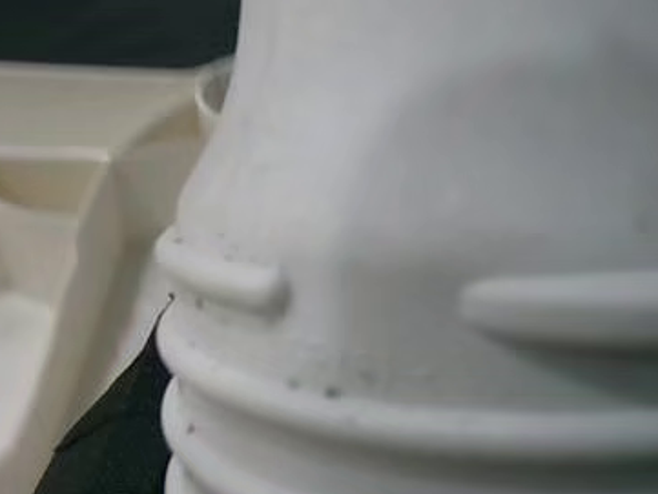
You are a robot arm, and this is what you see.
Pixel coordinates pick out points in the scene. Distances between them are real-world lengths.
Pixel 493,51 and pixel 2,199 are 9.3 inches apart.
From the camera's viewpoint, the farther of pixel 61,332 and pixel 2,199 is pixel 2,199.
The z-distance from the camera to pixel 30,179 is 10.3 inches.
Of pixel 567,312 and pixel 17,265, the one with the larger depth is pixel 17,265.
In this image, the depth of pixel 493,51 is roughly 2.3 inches.
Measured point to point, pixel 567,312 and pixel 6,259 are 8.9 inches apart.
